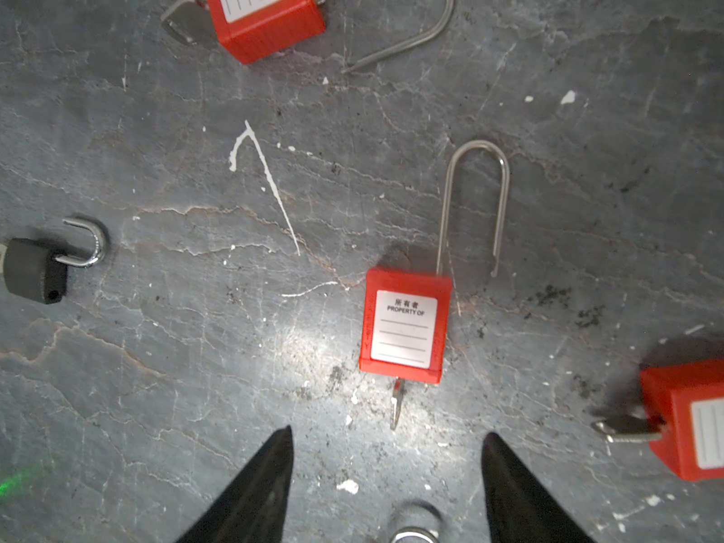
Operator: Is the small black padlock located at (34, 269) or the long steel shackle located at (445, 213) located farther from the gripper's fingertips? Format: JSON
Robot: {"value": "small black padlock"}
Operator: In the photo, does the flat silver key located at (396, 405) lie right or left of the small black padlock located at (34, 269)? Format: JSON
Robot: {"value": "right"}
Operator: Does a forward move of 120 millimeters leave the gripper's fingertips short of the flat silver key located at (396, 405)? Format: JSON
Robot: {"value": false}
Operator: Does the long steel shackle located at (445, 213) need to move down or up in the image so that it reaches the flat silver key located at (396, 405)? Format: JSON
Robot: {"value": "down"}
